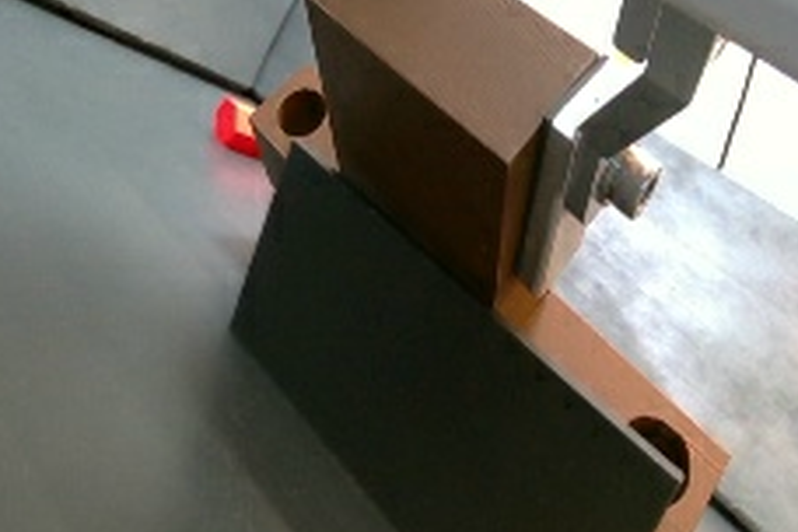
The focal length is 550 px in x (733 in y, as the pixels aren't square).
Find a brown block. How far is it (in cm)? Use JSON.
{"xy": [439, 85], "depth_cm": 11.4}
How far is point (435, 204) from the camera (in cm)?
13.2
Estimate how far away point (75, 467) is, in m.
0.101
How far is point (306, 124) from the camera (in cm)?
22.7
